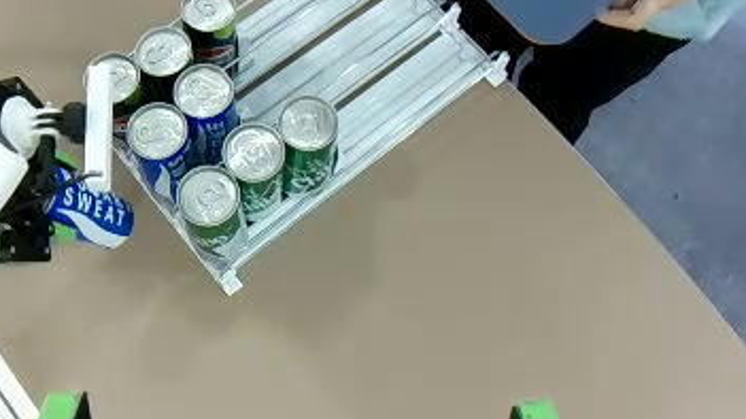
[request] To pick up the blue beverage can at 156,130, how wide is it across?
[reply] 1.8 in
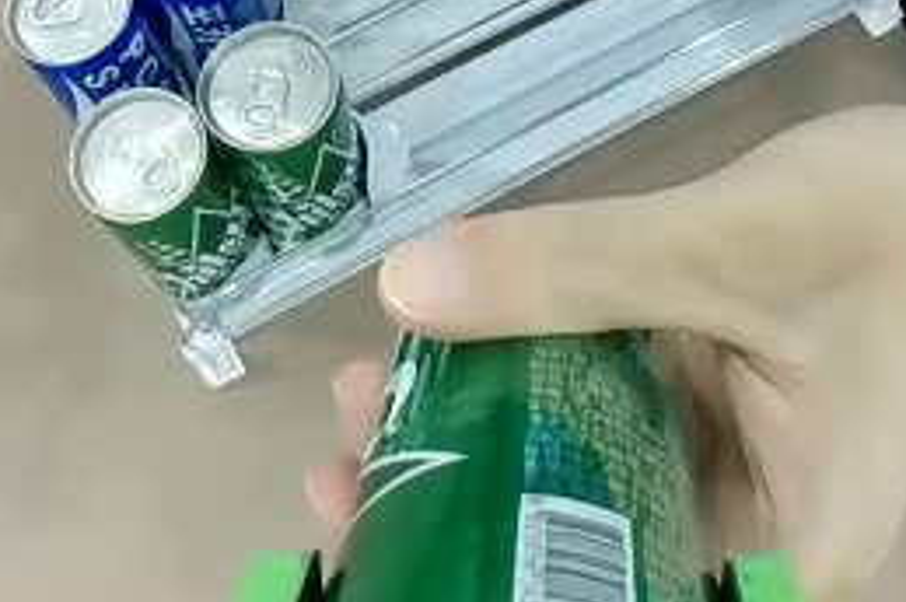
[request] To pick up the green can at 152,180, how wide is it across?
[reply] 1.8 in
